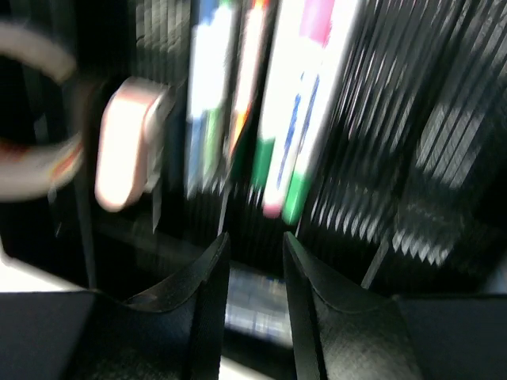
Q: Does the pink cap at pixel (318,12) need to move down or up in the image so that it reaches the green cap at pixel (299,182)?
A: down
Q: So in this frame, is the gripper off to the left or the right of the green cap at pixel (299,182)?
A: left
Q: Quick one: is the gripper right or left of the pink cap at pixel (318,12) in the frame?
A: left
